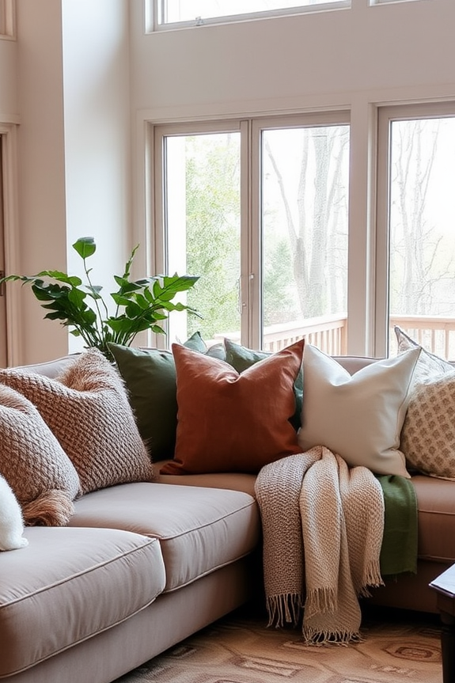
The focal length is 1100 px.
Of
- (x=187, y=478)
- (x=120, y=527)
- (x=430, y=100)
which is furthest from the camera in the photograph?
(x=430, y=100)

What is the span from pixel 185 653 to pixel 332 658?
1.51 feet

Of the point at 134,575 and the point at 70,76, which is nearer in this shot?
the point at 134,575

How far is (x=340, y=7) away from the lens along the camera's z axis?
6.03 metres

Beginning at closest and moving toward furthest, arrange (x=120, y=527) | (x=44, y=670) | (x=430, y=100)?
(x=44, y=670)
(x=120, y=527)
(x=430, y=100)

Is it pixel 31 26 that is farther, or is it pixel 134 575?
pixel 31 26

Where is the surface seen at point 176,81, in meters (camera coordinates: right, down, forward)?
(-0.30, -1.54, 6.54)

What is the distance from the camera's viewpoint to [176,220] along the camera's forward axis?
266 inches

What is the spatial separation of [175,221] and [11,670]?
4.49 metres

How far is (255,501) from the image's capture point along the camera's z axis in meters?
3.73

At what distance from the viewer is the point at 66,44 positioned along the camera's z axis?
20.5 feet

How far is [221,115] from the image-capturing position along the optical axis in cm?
641

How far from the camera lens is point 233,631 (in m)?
3.68

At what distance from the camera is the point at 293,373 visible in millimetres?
4150

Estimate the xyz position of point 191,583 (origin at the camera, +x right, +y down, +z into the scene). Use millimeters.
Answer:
(-112, 745, 3390)

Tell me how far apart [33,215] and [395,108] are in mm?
2157

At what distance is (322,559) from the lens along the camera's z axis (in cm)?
358

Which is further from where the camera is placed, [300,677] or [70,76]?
[70,76]

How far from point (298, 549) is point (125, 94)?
389 centimetres

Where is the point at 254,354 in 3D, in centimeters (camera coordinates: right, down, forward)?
(11, 5, 442)

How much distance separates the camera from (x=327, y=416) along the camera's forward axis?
4046 mm

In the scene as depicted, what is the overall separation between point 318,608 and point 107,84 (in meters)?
3.97

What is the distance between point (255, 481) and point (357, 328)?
232cm
